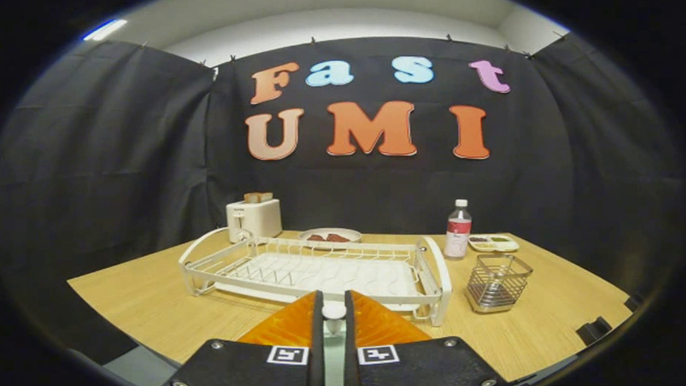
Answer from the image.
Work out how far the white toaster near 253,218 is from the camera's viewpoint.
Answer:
0.68 m
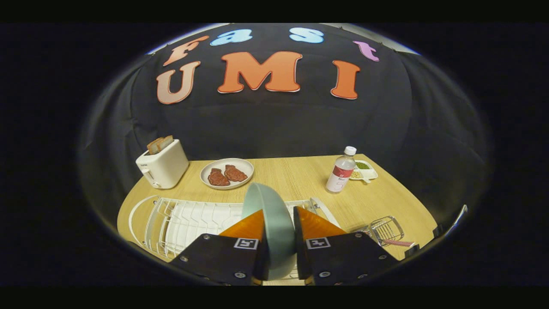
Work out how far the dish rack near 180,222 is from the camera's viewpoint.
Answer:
0.27 m
